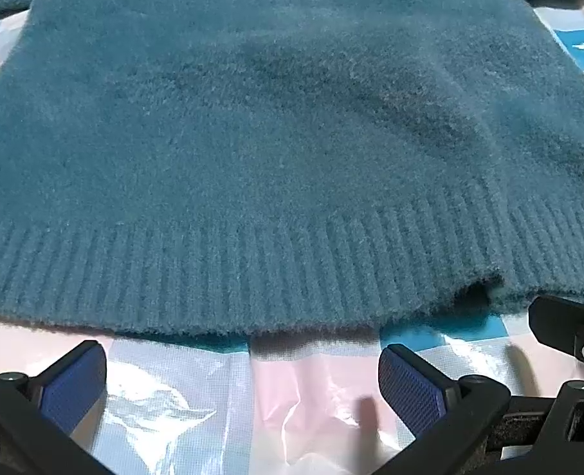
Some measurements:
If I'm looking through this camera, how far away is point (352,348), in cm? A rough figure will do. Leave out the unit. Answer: 18
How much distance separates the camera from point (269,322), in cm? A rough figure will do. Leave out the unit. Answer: 17
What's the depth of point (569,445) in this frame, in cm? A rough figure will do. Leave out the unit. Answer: 7
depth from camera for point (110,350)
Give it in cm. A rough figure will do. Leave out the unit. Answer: 17
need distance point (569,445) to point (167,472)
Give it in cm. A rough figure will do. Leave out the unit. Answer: 12
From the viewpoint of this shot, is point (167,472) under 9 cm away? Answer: no
